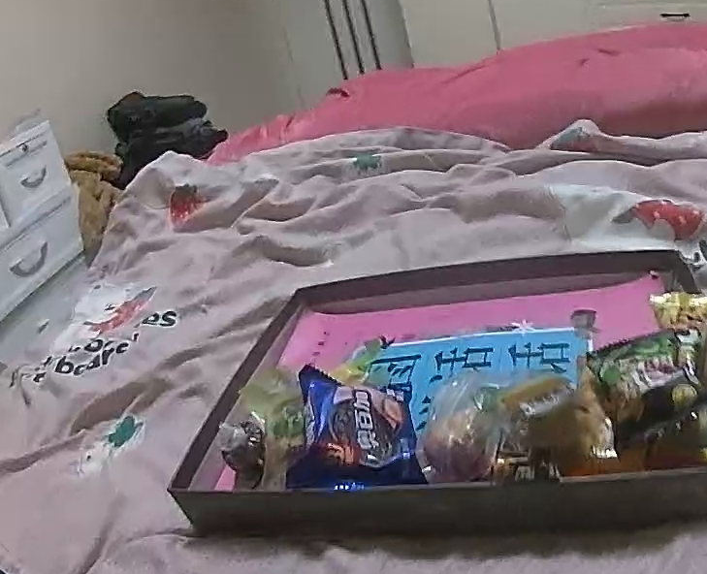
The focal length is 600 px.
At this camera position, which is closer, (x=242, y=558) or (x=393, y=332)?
(x=242, y=558)

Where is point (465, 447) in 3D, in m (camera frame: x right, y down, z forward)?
(0.052, 0.076, 0.271)

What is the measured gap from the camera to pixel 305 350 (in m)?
0.45

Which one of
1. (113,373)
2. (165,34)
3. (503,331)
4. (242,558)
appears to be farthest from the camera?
(165,34)

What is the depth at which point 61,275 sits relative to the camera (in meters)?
1.59

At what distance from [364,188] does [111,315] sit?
0.32 metres

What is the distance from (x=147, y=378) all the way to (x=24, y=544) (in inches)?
6.68

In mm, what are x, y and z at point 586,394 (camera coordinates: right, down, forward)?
(117, 52, 280)

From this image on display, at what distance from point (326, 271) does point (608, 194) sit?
10.59 inches

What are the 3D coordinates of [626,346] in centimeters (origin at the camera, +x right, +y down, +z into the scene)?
(13.7, 2.7, 27.7)

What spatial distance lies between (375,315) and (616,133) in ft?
1.60

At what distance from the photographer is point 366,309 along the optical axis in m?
0.49

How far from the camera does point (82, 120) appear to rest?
212.4 centimetres

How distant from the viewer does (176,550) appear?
0.30 metres

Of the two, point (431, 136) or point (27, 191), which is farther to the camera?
point (27, 191)

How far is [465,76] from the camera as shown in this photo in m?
0.94

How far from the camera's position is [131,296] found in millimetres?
705

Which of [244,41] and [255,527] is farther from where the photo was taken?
[244,41]

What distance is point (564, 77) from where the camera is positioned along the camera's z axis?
2.710ft

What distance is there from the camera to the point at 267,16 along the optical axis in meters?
3.34

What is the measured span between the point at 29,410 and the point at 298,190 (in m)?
0.41

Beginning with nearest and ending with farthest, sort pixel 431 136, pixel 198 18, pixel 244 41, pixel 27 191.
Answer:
pixel 431 136 < pixel 27 191 < pixel 198 18 < pixel 244 41

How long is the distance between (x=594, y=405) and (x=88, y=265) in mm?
1695
